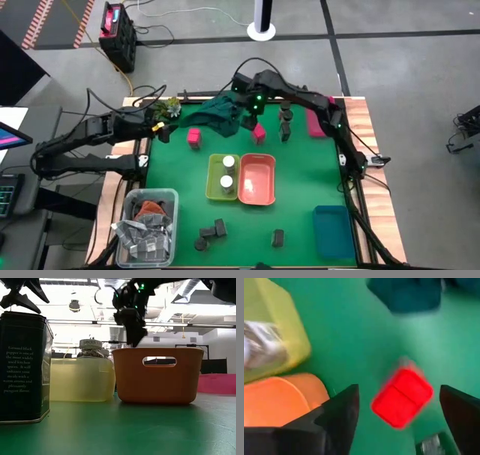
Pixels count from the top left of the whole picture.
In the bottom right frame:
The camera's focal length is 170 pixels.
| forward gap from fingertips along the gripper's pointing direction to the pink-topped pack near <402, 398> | 0.066m |
